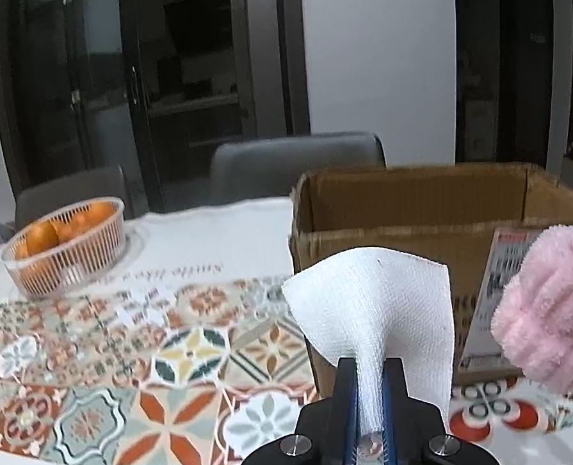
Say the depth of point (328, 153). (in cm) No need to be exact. 78 cm.
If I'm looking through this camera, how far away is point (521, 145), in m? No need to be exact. 2.83 m.
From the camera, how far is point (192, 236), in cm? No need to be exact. 66 cm.
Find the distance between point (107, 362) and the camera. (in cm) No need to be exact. 39 cm.
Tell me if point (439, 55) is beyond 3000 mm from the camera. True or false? False.
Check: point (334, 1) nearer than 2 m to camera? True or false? True.
